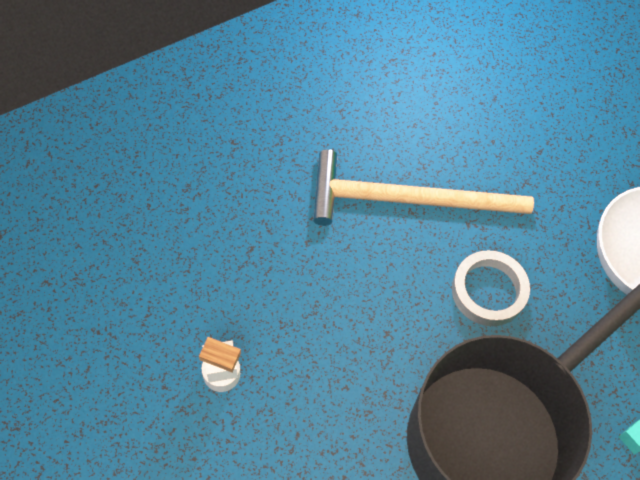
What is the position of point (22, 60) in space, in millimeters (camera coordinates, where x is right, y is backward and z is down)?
(-847, -2410, -511)

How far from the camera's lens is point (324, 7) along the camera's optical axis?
1.370 m

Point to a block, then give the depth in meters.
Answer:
[220, 354], 1.020 meters

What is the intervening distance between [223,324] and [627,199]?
581 millimetres

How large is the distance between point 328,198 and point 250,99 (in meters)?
0.218

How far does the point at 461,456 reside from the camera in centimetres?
105.5

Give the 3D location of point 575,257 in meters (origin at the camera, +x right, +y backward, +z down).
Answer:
(0.359, -1.191, 0.025)

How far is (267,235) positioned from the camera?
3.881 feet

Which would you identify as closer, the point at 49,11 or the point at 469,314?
the point at 469,314

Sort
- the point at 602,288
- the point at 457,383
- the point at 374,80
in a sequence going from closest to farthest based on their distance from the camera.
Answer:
1. the point at 457,383
2. the point at 602,288
3. the point at 374,80

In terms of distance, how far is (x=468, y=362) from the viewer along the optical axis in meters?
1.082

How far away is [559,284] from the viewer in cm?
117.1

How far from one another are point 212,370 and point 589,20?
2.787ft

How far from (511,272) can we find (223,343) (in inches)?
16.13

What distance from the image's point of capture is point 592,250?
1.197m

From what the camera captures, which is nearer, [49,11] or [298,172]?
[298,172]

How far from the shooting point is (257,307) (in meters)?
1.134

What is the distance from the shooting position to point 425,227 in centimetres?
120.0
